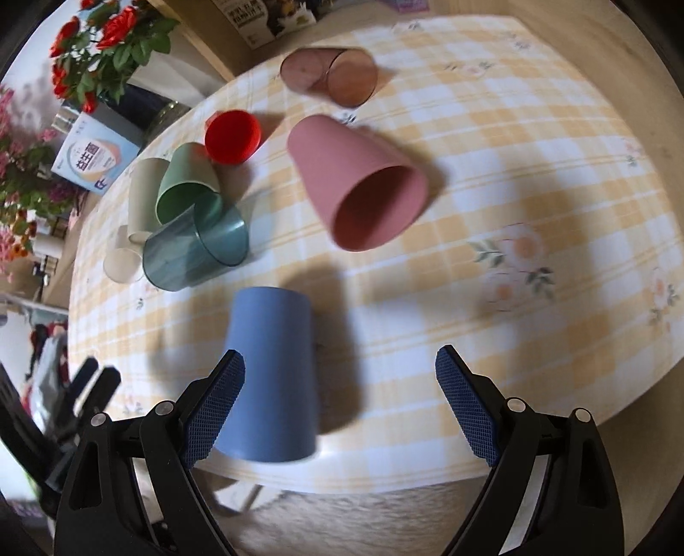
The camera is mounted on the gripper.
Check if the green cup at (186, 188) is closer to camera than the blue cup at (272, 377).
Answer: Nope
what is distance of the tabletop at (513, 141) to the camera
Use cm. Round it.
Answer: Looks like 17 centimeters.
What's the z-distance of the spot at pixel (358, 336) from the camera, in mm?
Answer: Depth: 185 millimeters.
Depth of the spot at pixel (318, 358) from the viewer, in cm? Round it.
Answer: Estimated at 19 centimeters.
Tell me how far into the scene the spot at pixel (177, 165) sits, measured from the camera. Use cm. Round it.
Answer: The depth is 22 centimeters.
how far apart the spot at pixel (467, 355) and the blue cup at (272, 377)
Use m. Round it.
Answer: Close to 0.12 meters.
